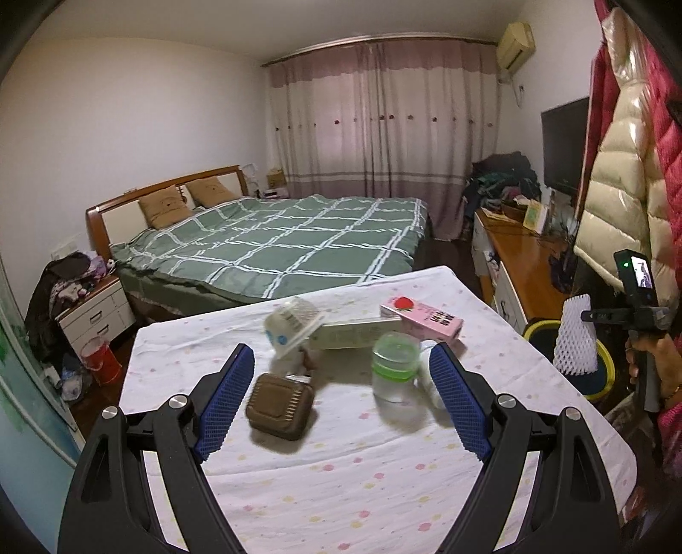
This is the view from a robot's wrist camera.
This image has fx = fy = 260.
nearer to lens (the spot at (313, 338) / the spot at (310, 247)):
the spot at (313, 338)
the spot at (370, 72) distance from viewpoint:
2.32 m
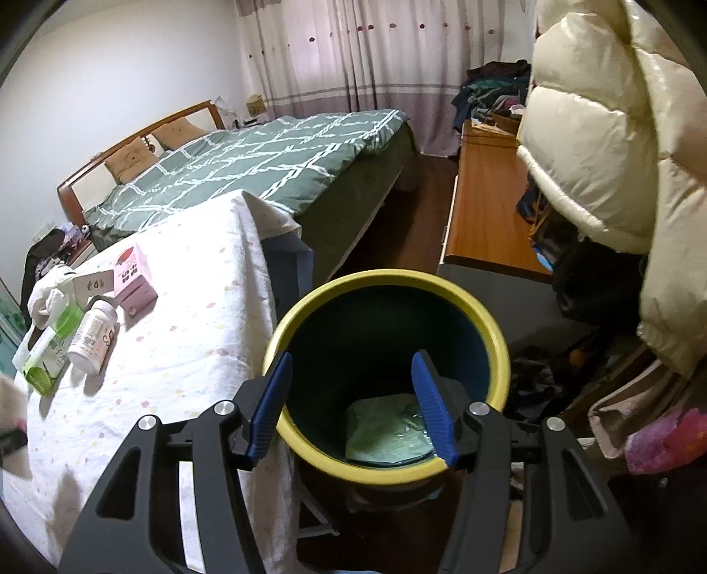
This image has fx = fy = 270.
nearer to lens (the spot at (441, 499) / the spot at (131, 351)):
the spot at (131, 351)
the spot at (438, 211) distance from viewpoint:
1.78 m
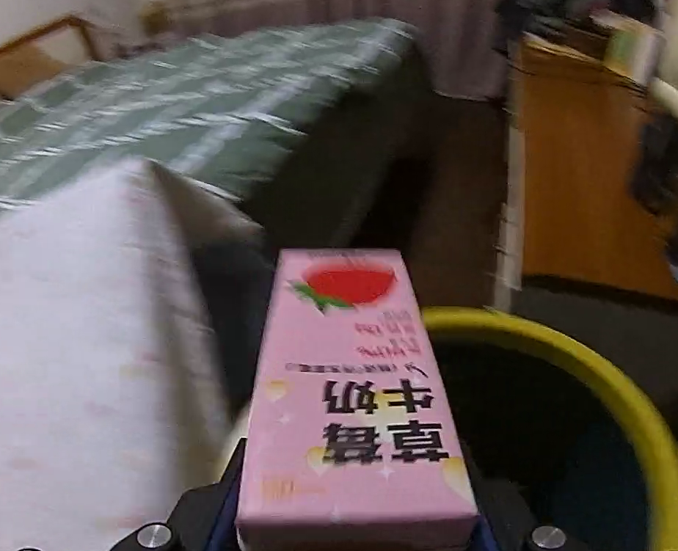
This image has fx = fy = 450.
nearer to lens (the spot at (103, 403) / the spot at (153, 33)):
the spot at (103, 403)
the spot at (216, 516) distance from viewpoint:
0.08 m
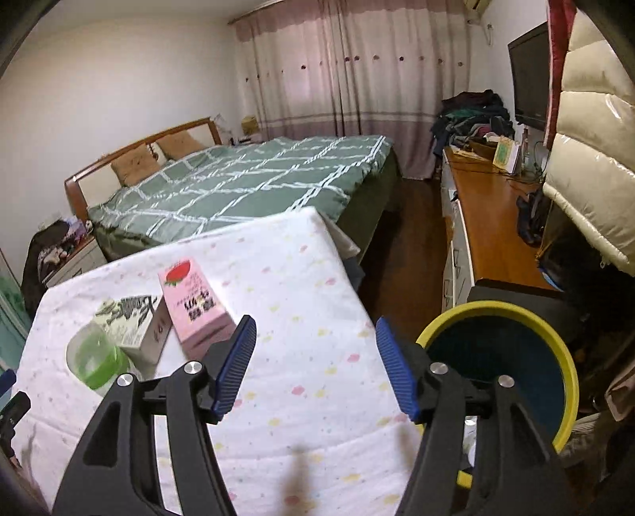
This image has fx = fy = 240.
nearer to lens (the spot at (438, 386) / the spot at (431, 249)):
the spot at (438, 386)
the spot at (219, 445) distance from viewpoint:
0.13 m
